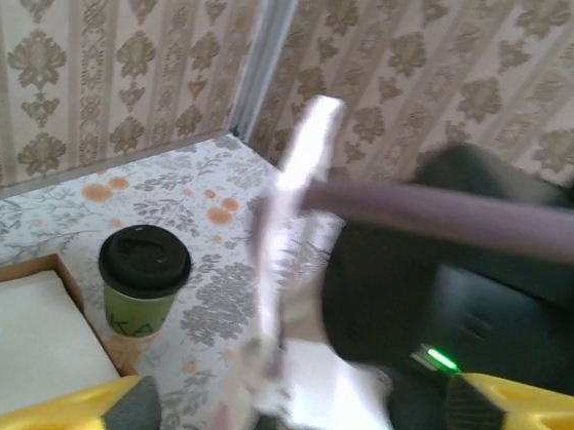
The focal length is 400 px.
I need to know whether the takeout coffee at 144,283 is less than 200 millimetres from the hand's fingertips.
No
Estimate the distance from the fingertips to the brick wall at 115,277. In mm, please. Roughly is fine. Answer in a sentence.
I can't tell, because I don't see any brick wall.
